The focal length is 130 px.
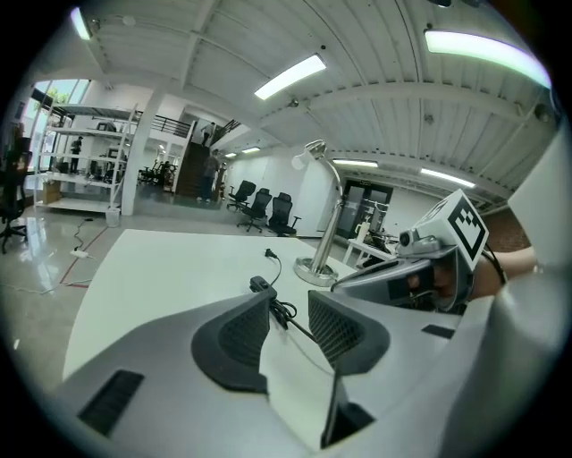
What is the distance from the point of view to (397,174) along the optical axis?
314.6cm

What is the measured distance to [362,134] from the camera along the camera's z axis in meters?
2.37

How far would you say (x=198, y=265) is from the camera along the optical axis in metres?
0.29

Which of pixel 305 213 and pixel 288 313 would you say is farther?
pixel 305 213

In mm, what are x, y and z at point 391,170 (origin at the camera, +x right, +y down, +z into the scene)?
(3137, -1725, 3262)

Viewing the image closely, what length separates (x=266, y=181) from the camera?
4452mm

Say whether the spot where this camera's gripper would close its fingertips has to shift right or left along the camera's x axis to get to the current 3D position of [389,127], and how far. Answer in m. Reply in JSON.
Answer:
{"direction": "right", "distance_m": 1.884}

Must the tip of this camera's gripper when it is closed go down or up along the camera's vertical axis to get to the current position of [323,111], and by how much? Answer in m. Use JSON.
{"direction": "up", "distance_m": 2.305}

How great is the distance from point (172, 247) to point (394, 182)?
5.30 m

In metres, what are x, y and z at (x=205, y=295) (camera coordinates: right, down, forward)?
(-0.153, 0.127, 0.214)

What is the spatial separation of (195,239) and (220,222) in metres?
3.35

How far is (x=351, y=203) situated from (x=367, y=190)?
0.78 m

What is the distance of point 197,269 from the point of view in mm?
275

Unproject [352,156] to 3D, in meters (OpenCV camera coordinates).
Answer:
(1.801, -1.955, 3.251)

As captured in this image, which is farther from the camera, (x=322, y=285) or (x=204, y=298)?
(x=322, y=285)

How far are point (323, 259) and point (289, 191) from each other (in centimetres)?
358.1

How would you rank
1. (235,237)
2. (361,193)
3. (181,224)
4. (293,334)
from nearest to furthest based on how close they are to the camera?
(293,334) → (235,237) → (181,224) → (361,193)

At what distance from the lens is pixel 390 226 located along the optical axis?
3.94 meters

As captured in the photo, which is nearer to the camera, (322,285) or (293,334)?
(293,334)

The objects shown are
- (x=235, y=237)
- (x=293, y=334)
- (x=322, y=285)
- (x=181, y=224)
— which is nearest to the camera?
(x=293, y=334)

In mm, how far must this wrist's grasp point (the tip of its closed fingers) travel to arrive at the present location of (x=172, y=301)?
220

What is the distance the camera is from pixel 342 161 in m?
3.09

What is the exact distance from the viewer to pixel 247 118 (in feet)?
8.84

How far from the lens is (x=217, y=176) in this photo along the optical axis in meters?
4.47

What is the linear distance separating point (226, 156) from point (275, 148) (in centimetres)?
240.2

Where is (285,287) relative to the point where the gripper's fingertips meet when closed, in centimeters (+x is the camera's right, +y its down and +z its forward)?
(-1.2, 9.6, 21.1)

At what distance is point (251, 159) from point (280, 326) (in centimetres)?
588.1
